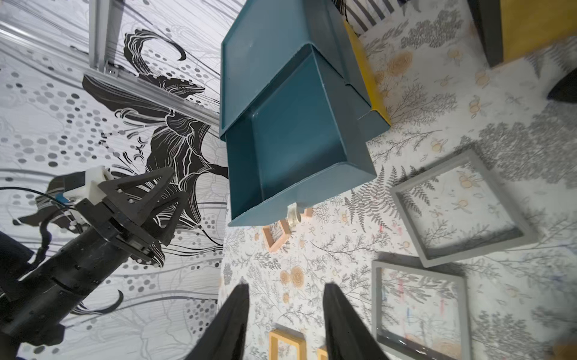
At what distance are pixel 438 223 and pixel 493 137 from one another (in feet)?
0.39

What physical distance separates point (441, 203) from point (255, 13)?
0.37 meters

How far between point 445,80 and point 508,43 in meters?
0.07

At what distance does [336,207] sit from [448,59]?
280 millimetres

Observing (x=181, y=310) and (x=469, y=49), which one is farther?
(x=181, y=310)

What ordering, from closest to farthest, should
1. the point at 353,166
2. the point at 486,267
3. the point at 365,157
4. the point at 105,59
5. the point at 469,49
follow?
1. the point at 353,166
2. the point at 365,157
3. the point at 486,267
4. the point at 469,49
5. the point at 105,59

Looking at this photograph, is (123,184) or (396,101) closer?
(123,184)

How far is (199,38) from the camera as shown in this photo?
1.614 ft

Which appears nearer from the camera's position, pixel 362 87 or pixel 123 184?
pixel 123 184

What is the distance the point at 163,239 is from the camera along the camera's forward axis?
0.977 feet

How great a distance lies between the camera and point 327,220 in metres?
0.41

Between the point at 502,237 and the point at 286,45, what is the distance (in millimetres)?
318

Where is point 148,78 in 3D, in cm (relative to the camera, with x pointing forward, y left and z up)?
(62.2, 42.2, 29.2)

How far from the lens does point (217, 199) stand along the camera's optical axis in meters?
0.78

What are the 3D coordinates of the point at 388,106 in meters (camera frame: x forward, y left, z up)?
(0.358, -0.182, 0.121)

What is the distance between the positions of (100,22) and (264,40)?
430 millimetres

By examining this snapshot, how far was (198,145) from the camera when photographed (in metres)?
0.76

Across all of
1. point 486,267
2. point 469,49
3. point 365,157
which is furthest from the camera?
point 469,49

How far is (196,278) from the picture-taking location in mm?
695

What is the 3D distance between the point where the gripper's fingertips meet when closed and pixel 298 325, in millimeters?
389

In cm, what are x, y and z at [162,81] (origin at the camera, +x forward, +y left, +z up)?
(63.6, 38.9, 28.9)

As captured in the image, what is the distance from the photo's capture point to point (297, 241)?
45.6cm

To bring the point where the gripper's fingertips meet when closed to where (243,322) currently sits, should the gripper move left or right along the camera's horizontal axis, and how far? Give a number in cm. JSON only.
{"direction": "left", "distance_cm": 1.9}

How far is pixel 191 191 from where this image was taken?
71.9 centimetres

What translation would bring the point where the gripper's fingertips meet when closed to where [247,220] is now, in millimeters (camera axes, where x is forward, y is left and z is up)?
(162, 50, 3)

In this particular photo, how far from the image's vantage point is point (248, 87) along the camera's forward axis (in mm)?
273

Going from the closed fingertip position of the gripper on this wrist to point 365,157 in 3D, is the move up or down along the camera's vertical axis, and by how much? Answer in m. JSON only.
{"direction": "up", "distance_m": 0.071}
